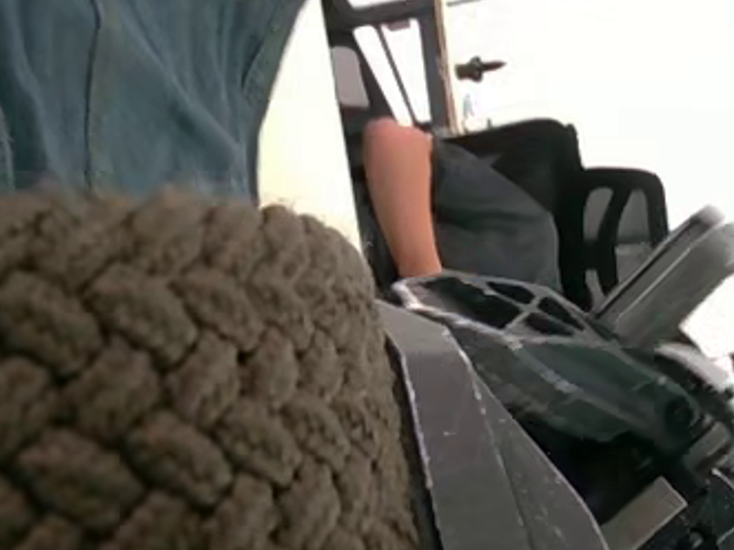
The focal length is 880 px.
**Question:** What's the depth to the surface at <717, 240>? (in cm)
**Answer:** 17.2 centimetres

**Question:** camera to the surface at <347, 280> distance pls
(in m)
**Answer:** 0.065 metres

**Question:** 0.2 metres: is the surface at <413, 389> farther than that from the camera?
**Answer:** no

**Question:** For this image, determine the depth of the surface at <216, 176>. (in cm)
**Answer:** 35.4 centimetres

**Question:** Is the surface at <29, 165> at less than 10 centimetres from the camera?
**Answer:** no

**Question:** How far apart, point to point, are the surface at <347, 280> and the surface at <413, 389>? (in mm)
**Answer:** 14 millimetres

